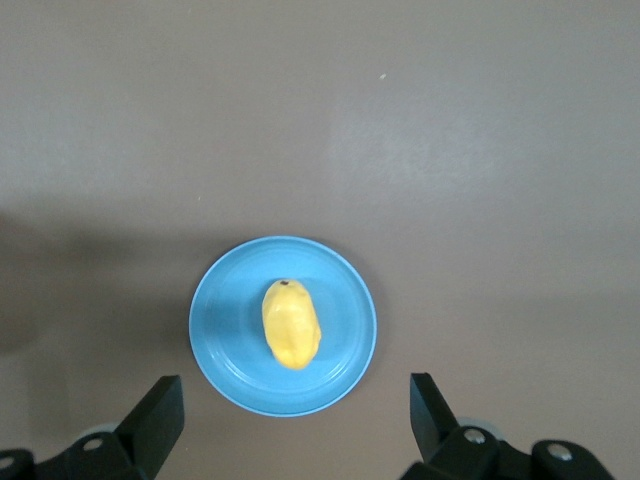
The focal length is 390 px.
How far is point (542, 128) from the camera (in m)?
0.40
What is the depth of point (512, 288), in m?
0.42
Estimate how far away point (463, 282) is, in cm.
42.0
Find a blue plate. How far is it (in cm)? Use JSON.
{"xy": [226, 330], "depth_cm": 42.3}
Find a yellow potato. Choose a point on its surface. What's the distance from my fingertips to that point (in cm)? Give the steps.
Where the fingertips would meet: pixel (296, 382), depth ≈ 16.4 cm
Yellow potato: pixel (291, 324), depth ≈ 36.3 cm
Forward = object depth - fingertip depth = 36.3 - 16.4 = 19.9 cm
Right of the fingertips ≈ -1.8 cm
Down from the fingertips ≈ 1.8 cm
Straight-line distance = sqrt(forward^2 + right^2 + down^2) = sqrt(19.9^2 + (-1.8)^2 + 1.8^2) = 20.1 cm
